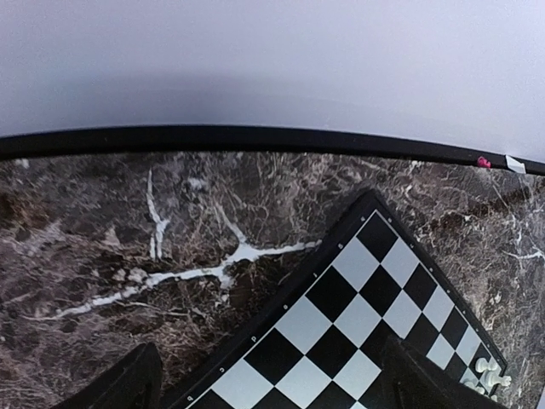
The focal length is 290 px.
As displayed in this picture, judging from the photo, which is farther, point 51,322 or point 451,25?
point 51,322

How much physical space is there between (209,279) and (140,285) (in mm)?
52

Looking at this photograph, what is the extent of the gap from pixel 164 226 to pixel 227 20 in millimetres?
151

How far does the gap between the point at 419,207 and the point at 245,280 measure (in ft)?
0.615

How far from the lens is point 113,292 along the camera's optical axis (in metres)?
0.191

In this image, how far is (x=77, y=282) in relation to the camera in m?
0.186

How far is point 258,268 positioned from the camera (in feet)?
0.720

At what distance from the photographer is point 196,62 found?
0.609 feet

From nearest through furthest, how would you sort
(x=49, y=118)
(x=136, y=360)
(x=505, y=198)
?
(x=136, y=360) → (x=49, y=118) → (x=505, y=198)

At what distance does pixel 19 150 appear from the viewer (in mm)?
204

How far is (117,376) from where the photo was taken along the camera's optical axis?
0.218 feet

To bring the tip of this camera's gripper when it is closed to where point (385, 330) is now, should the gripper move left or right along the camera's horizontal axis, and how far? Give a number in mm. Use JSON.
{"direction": "right", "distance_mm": 94}

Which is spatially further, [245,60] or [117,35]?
[245,60]

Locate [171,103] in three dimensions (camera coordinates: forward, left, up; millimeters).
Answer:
(224, 78, 85)

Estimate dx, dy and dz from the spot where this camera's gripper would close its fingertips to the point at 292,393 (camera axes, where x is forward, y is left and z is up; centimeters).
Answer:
(8.9, -1.7, -8.1)

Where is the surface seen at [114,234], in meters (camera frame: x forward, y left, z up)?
(0.203, 0.115, -0.022)

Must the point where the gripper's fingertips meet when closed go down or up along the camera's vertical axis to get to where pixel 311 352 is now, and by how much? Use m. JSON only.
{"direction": "down", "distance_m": 0.052}

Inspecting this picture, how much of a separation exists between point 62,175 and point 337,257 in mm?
236

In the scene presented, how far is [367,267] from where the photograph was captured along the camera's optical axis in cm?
22.0

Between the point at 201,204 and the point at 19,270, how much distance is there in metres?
0.167

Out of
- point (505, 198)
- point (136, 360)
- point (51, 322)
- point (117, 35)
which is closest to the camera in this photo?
point (136, 360)

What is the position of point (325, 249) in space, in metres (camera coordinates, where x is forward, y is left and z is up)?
(0.218, -0.046, -0.033)

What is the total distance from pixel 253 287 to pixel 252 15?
18.7 centimetres

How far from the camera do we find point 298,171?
250 mm

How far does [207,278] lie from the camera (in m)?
0.209

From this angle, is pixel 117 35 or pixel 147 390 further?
pixel 117 35

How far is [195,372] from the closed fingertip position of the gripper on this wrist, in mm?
116
